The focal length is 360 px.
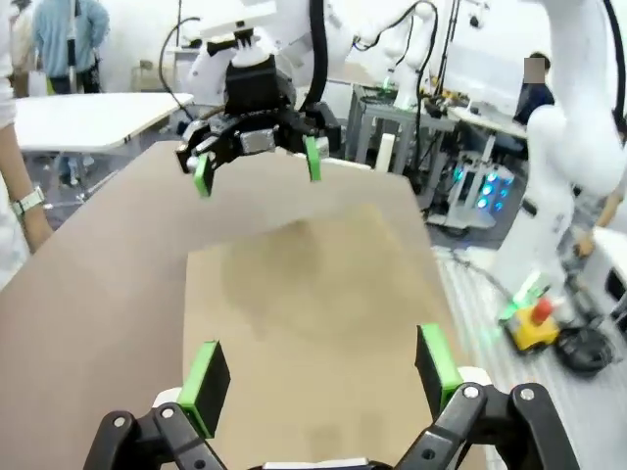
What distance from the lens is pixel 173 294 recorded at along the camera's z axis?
395 mm

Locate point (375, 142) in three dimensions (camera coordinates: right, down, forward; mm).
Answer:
(411, -663, 2314)

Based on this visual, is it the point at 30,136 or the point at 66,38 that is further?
the point at 66,38

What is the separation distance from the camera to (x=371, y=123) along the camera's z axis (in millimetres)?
2149

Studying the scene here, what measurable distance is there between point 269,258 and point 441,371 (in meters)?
0.221

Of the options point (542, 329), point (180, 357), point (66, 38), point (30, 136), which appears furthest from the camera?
point (66, 38)

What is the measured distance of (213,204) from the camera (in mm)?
572

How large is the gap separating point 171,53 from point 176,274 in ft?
10.063

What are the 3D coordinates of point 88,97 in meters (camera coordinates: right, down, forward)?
(-0.866, -0.549, 1.089)

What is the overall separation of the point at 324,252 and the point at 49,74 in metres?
2.586

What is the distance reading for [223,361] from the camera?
0.462ft

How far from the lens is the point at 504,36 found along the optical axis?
2453 millimetres

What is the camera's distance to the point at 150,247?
456 millimetres

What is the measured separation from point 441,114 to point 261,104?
6.836ft

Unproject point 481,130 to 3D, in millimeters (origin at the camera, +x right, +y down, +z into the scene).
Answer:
(1112, -733, 2116)

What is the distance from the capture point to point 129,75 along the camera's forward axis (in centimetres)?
353.6

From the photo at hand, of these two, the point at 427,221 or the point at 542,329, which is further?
the point at 427,221

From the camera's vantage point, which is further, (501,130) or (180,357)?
(501,130)

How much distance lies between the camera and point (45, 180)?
6.862 ft

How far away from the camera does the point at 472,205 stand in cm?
239.6

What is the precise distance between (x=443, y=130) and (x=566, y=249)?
1097 mm

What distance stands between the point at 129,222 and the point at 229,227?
157 millimetres

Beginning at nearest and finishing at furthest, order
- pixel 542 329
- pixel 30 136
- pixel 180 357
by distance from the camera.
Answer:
1. pixel 180 357
2. pixel 542 329
3. pixel 30 136
